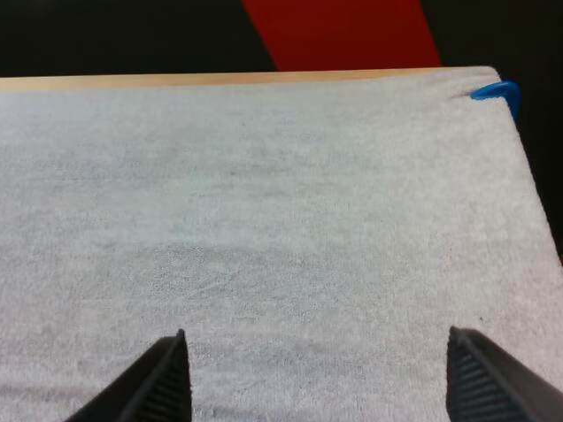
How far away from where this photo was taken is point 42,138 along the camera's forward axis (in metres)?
0.64

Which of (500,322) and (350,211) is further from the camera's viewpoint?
(350,211)

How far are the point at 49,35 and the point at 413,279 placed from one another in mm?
860

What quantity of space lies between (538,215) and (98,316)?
14.92 inches

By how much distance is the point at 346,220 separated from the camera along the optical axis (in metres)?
0.49

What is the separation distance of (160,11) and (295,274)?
0.70 meters

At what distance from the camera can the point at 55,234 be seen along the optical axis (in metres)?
0.51

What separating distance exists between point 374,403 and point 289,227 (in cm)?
18.4

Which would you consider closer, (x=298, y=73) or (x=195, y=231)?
(x=195, y=231)

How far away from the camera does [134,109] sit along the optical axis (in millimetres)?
678

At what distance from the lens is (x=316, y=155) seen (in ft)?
1.87

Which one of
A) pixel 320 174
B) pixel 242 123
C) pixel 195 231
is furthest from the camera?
pixel 242 123

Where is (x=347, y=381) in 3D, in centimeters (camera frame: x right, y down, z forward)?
(4.5, 11.6, 36.4)

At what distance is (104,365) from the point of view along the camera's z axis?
0.39 meters

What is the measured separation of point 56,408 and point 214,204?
0.23m

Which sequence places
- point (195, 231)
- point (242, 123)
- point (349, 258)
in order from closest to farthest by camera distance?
point (349, 258) → point (195, 231) → point (242, 123)

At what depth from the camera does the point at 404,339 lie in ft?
1.26

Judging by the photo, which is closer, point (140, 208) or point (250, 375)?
point (250, 375)

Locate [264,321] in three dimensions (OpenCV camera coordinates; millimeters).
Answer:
(-13, 84, 408)

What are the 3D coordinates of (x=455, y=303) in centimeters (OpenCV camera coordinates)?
(13.1, 7.0, 40.6)

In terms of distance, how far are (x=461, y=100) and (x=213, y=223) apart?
33.1 cm

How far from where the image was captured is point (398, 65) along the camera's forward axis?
1.01 metres

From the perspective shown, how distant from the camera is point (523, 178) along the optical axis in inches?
20.14
